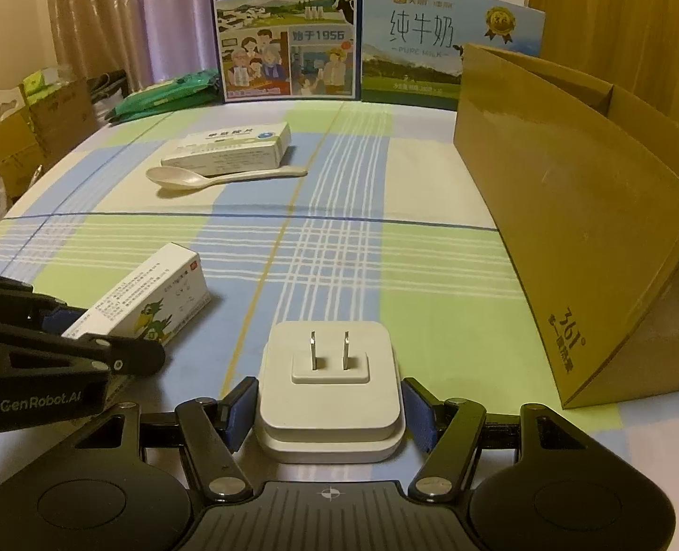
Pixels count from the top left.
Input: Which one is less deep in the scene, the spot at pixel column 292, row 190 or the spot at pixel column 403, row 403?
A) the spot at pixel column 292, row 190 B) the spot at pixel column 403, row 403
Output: B
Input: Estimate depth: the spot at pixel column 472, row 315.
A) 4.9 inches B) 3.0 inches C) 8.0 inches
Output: C
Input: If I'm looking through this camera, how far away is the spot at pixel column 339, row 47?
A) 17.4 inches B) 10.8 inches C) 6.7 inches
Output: A
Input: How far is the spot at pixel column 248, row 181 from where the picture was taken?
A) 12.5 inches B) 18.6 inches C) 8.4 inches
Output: A
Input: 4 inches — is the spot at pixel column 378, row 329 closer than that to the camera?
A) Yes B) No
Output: B
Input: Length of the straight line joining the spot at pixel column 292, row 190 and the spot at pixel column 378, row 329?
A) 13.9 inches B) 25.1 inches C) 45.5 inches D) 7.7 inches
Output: D
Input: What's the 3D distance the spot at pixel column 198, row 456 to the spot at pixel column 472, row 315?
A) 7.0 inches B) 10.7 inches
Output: A
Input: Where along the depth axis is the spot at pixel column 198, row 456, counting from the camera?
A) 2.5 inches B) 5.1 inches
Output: A
